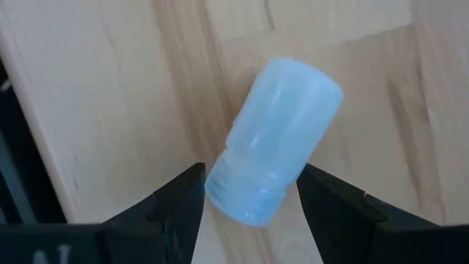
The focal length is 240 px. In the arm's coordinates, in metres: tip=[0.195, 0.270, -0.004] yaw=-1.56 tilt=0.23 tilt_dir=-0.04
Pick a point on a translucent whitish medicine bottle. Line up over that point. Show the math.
Translucent whitish medicine bottle: at (275, 136)
Going straight down, the gripper lands at: (256, 171)
Offset right in the picture ~ 0.005 m
Offset up in the picture ~ 0.019 m
Picture right, in the arm's axes = (cos(yaw), sin(yaw)) = (cos(-1.56), sin(-1.56)) = (0.011, -1.000)
Picture up, in the arm's axes = (-sin(yaw), cos(yaw)) = (1.000, 0.011)
Move = offset right * picture right + offset up * picture up = 0.005 * (0.011, -1.000) + 0.019 * (1.000, 0.011) = (0.019, -0.005) m
Target = tip + move = (0.195, 0.270) + (0.019, -0.005) = (0.214, 0.265) m
Distance to move = sqrt(0.019**2 + (-0.005)**2) = 0.01965 m
Lined up already (within 0.02 m)? 0.01965 < 0.02, so yes
